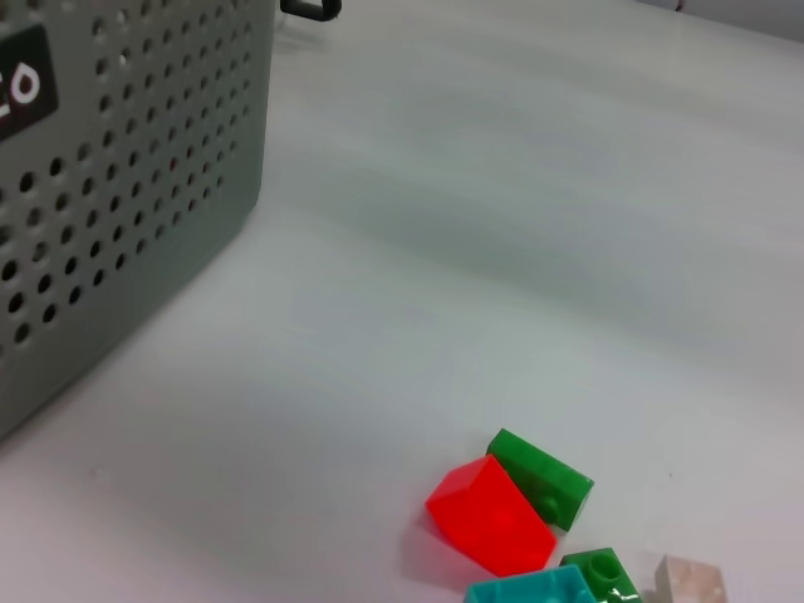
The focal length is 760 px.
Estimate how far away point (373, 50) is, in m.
0.530
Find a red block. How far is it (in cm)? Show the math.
Position in the image: (481, 511)
Edges: (459, 548), (524, 498)
Size in pixels = √((524 − 459)² + (548 − 498)²) = 82 px
Real size ≈ 2.3 cm
Distance from the camera = focal length × real size / size in pixels = 760 × 2.3 / 82 = 21.3 cm
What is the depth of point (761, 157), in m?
0.479
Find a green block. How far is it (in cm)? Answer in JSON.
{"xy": [554, 489], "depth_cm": 22.2}
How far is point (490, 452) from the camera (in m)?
0.231
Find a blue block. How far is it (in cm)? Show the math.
Position in the image: (562, 584)
Edges: (478, 584), (586, 584)
Size in pixels = 586 − 478 = 108 px
Real size ≈ 2.7 cm
Distance from the camera = focal length × real size / size in pixels = 760 × 2.7 / 108 = 19.0 cm
